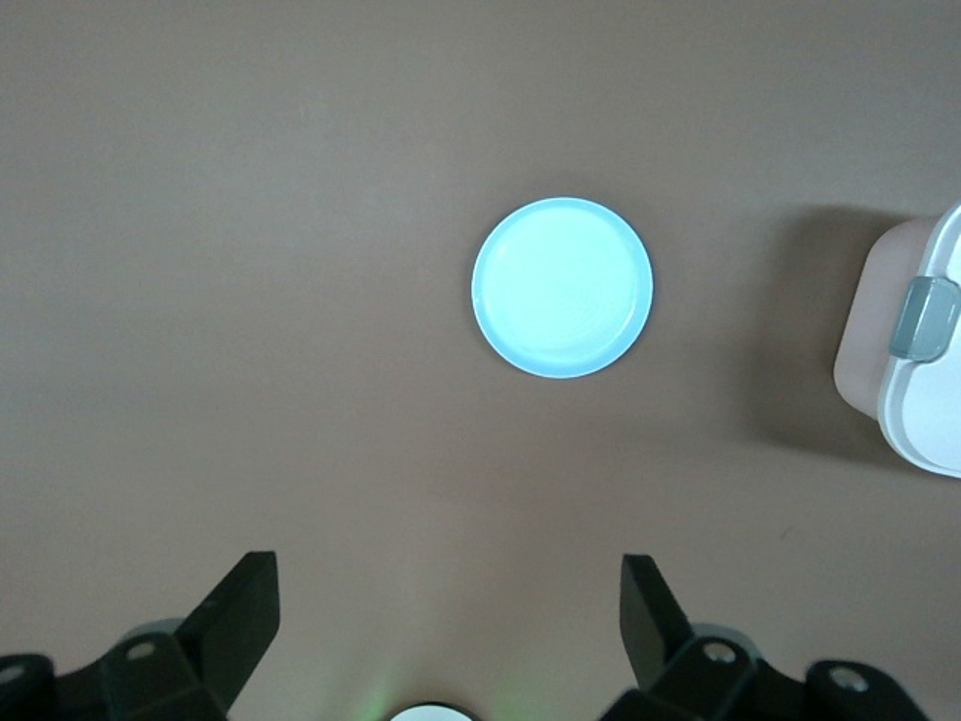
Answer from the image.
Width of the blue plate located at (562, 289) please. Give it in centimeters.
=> 18.6 centimeters
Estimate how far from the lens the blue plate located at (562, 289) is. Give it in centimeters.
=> 61.0 centimeters
